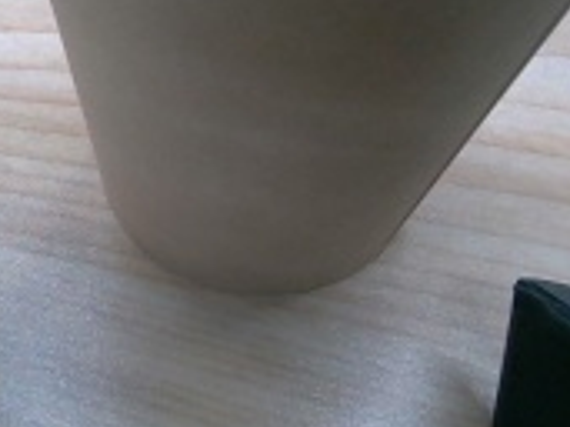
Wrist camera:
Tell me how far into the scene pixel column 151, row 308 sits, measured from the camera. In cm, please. Pixel column 151, row 308 sits about 10.9 cm away.
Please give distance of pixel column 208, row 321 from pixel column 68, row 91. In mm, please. It comes to 52 mm.
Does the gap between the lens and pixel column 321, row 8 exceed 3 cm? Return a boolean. true
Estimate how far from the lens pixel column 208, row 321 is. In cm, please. It's roughly 10.9 cm from the lens.
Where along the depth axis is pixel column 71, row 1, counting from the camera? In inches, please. Close to 2.5 in.
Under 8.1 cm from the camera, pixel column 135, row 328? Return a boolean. false
